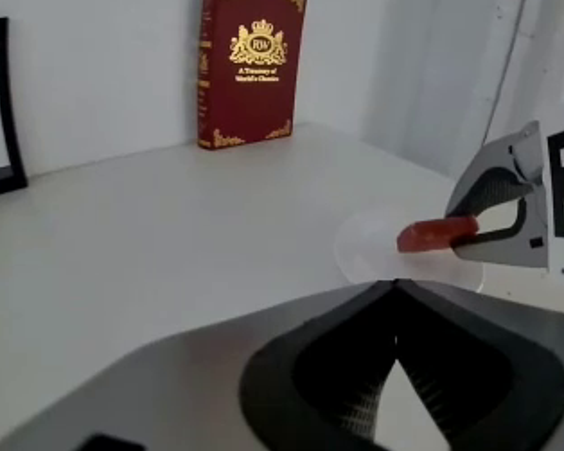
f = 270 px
the meat near (x=435, y=234) distance from viewpoint ... 19.8 cm
distance from the meat near (x=435, y=234) to the plate near (x=367, y=250) ... 8.0 cm
sensor-to-plate near (x=367, y=250) distance ... 26.7 cm
pixel (x=299, y=196) depth estimate ... 35.2 cm
measured depth of pixel (x=460, y=220) ... 19.6 cm
pixel (x=340, y=117) depth beyond pixel (x=261, y=60) ... 24.6 cm
